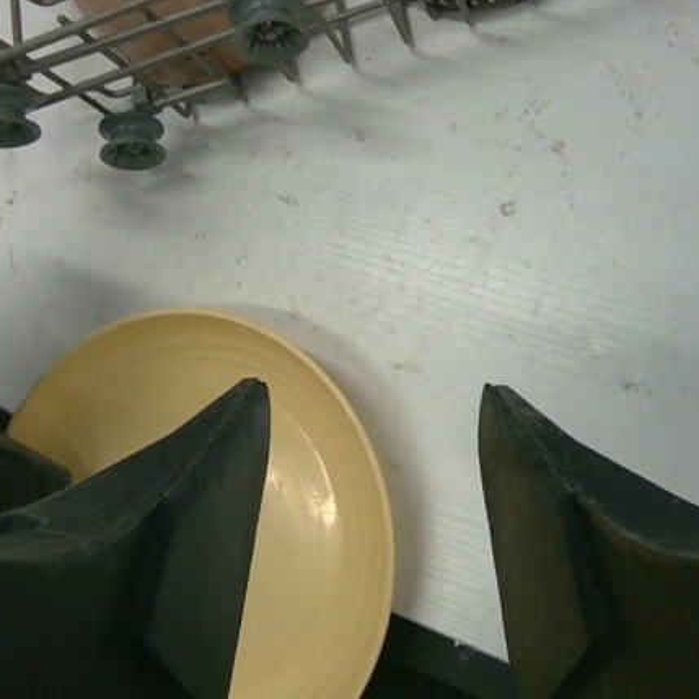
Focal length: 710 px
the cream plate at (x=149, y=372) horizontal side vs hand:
left
